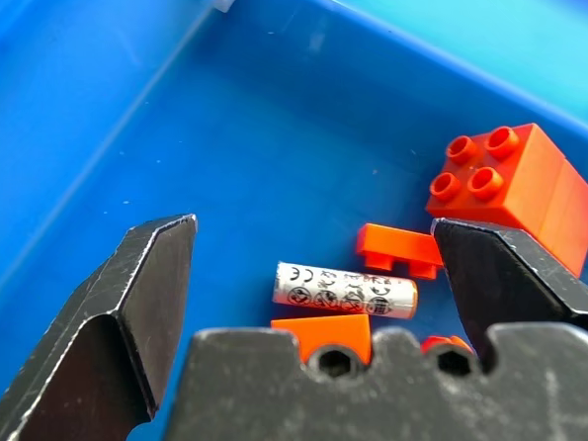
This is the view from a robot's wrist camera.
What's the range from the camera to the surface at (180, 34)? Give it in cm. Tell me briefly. Measured from the camera, the surface at (180, 34) is 15.5 centimetres away.
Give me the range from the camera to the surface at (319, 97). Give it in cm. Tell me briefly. The surface at (319, 97) has a depth from the camera of 16.0 centimetres.
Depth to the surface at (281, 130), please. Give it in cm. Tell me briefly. The camera is separated from the surface at (281, 130) by 15.6 centimetres.
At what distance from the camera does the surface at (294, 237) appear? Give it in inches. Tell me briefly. In camera coordinates, the surface at (294, 237) has a depth of 5.7 inches.
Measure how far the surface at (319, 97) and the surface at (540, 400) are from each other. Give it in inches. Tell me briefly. The surface at (540, 400) lies at a distance from the surface at (319, 97) of about 5.4 inches.
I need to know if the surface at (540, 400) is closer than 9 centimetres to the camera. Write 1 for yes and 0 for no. 1
